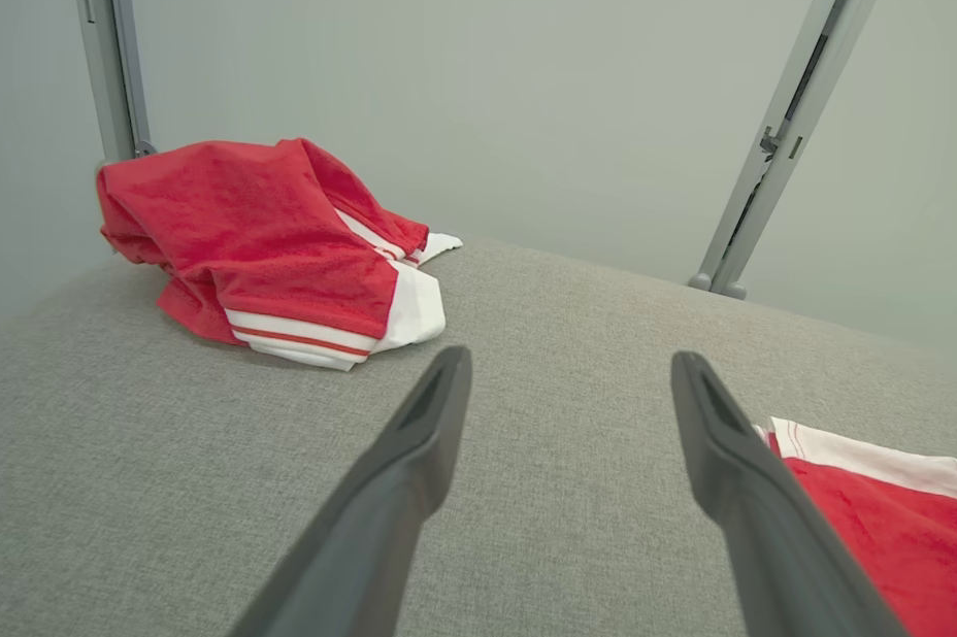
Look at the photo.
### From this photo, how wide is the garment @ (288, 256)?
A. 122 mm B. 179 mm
A

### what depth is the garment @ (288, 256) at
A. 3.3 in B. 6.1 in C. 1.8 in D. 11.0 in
D

